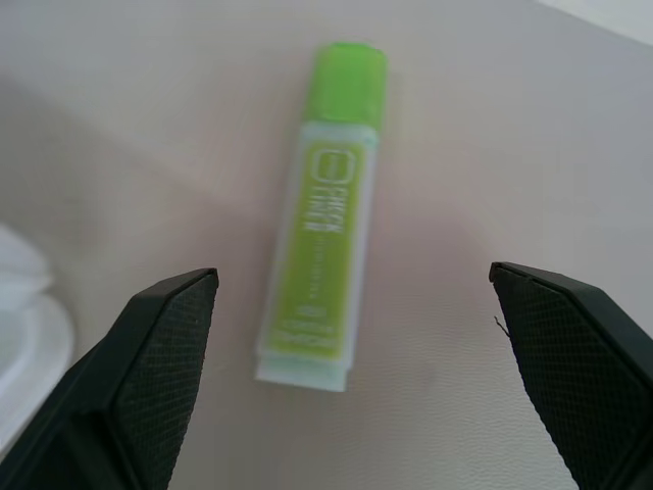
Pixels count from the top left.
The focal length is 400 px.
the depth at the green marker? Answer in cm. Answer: Roughly 11.4 centimetres.
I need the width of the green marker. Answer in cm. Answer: Roughly 2.4 centimetres.
